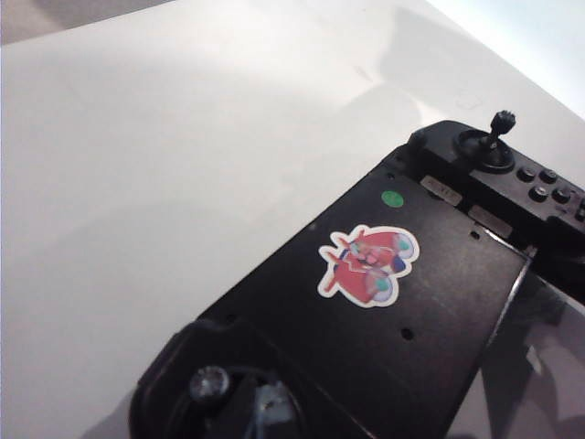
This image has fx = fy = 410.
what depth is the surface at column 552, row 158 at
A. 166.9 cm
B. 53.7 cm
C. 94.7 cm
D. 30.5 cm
D. 30.5 cm
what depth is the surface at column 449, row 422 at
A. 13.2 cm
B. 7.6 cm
A. 13.2 cm
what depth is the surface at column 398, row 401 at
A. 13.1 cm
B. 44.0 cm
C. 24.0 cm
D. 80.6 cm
A. 13.1 cm
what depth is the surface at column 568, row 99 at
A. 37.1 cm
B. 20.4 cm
A. 37.1 cm
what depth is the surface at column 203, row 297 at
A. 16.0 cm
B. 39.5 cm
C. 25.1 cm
A. 16.0 cm
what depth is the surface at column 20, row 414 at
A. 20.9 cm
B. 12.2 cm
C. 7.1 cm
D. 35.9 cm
B. 12.2 cm
